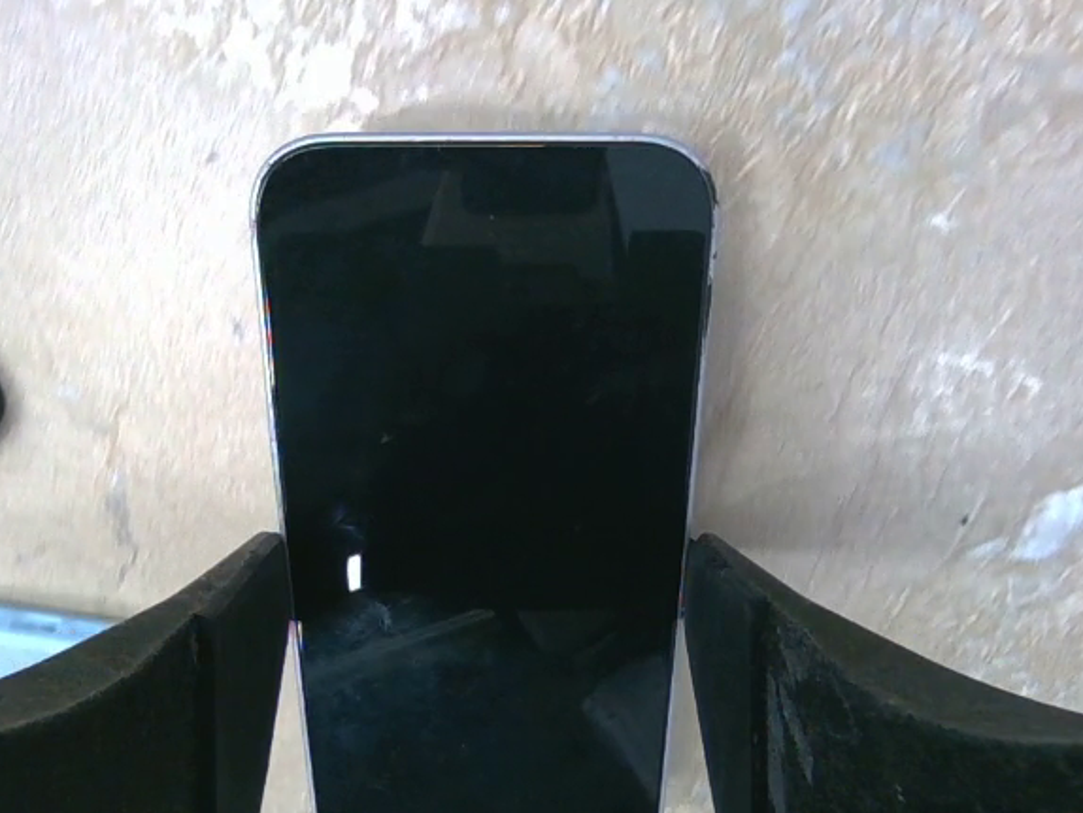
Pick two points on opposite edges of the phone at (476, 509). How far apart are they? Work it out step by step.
Real span ≈ 7.0 cm
Edge pixels: (280, 509), (689, 509)
Apparent span = 689 - 280 = 409 px
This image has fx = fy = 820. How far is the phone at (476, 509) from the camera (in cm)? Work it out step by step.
Depth = focal length × real span / apparent span = 820 × 7.0 / 409 = 14.0 cm
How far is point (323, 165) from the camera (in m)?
0.12
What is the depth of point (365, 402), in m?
0.13
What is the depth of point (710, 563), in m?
0.13
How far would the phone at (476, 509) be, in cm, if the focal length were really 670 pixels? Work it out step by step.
Depth = focal length × real span / apparent span = 670 × 7.0 / 409 = 11.5 cm
